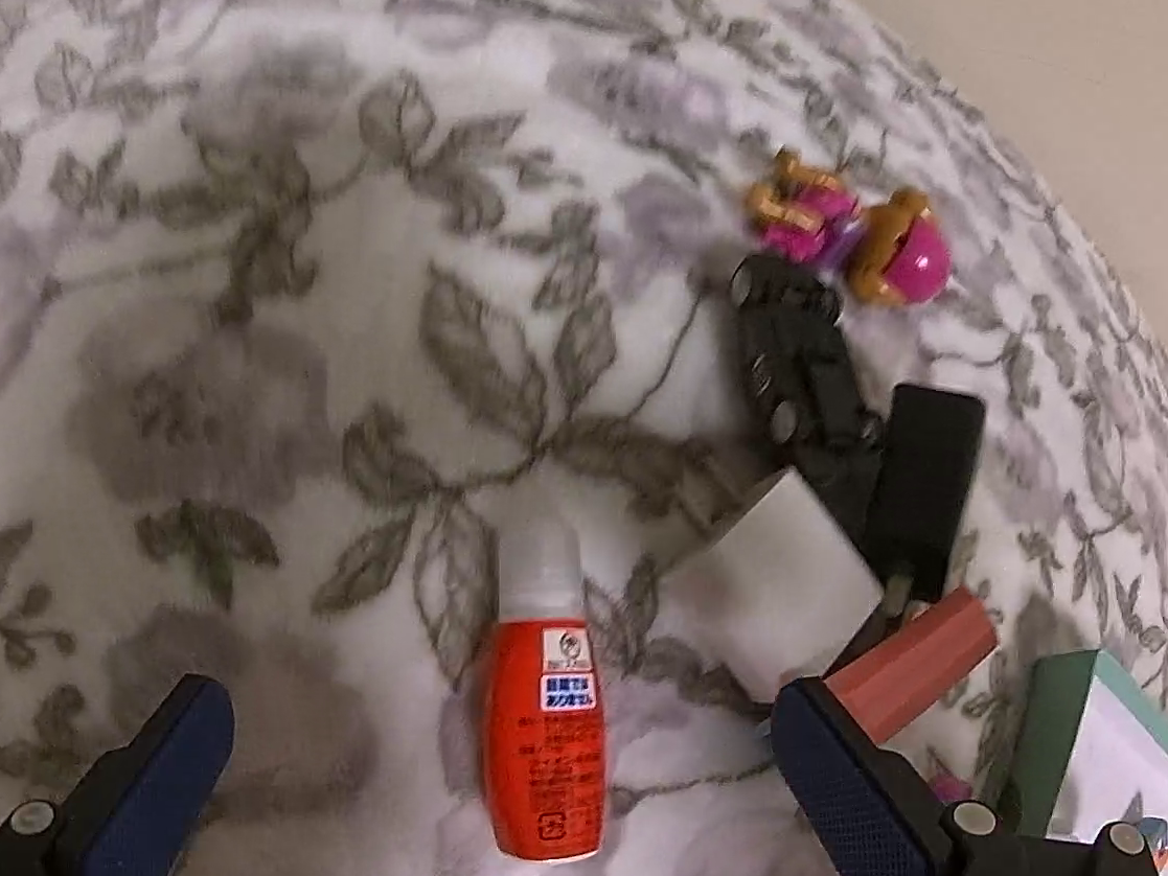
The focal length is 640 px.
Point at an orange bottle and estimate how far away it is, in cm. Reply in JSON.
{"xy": [544, 721], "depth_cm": 12.6}
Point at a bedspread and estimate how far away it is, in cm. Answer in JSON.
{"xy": [259, 207], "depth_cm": 16.7}
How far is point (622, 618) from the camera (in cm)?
15.5
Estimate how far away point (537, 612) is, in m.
0.135
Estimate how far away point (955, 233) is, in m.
0.230
